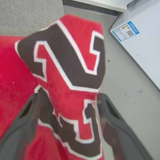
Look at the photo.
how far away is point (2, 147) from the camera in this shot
about 6.2cm

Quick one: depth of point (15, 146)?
about 6.6cm

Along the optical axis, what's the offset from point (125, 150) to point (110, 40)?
about 74.4cm

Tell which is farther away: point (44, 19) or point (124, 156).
point (44, 19)

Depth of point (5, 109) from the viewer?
about 15.9cm

